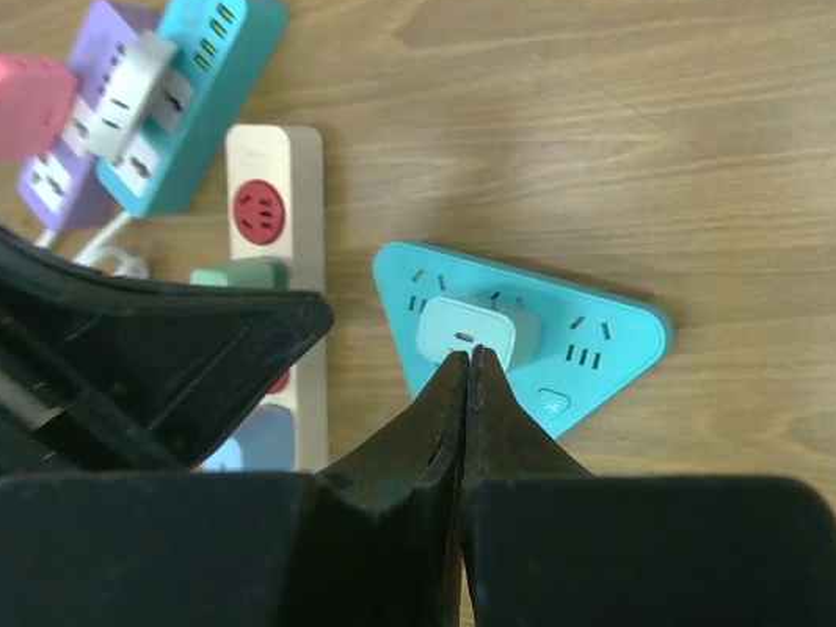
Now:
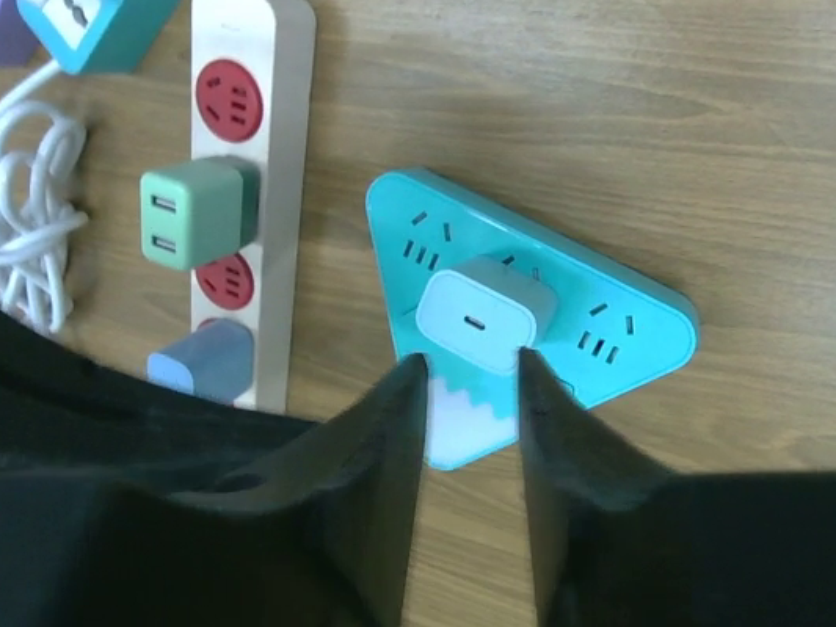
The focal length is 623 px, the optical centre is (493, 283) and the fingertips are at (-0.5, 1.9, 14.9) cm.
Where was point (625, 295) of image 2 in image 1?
[597, 306]
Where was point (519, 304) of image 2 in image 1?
[498, 314]
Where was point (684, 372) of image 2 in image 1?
[673, 376]
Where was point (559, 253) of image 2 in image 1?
[535, 280]
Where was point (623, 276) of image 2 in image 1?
[595, 291]
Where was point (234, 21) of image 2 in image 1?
[258, 148]
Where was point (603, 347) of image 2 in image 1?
[587, 355]
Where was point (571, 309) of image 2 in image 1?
[554, 327]
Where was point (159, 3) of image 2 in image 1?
[203, 153]
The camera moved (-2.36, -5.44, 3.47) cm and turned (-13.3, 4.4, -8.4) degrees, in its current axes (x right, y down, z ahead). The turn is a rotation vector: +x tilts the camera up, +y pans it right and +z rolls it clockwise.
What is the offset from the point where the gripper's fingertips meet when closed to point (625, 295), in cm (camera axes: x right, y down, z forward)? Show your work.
In image 1: (597, 306)
Lens distortion: small
Corrected for the turn = (597, 306) rotated by (13.3, -4.4, 8.4) degrees = (556, 172)
Parallax in y = 172 - 295 = -123 px
Pixels from centre = 172 - 283 = -111 px
Depth = (focal length * move down - pixels from centre * move ahead) / parallax = (623 * (-5.44) - (-111) * 3.47) / (-123) = (-3389.12 - (-385.17)) / (-123) = -3003.95 / (-123) = 24.4 cm
Right of the camera = (x - centre x) * depth / focal length = (625 - 493) * 24.4 / 623 = 5.2 cm
Down from the camera = (y - centre y) * depth / focal length = (295 - 283) * 24.4 / 623 = 0.5 cm
Offset = (right, down, depth) - fingertips = (5.2, 0.5, 24.4) - (-0.5, 1.9, 14.9) = (5.7, -1.4, 9.5) cm
Would the fingertips close on that exact spot? no
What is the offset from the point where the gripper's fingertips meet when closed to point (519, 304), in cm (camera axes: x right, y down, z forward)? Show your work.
In image 1: (498, 314)
Lens distortion: small
Corrected for the turn = (498, 314) rotated by (13.3, -4.4, 8.4) degrees = (456, 165)
Parallax in y = 165 - 304 = -139 px
Pixels from centre = 165 - 283 = -118 px
Depth = (focal length * move down - pixels from centre * move ahead) / parallax = (623 * (-5.44) - (-118) * 3.47) / (-139) = (-3389.12 - (-409.46)) / (-139) = -2979.66 / (-139) = 21.4 cm
Right of the camera = (x - centre x) * depth / focal length = (519 - 493) * 21.4 / 623 = 0.9 cm
Down from the camera = (y - centre y) * depth / focal length = (304 - 283) * 21.4 / 623 = 0.7 cm
Offset = (right, down, depth) - fingertips = (0.9, 0.7, 21.4) - (-0.5, 1.9, 14.9) = (1.4, -1.2, 6.5) cm
Would the fingertips close on that exact spot? no
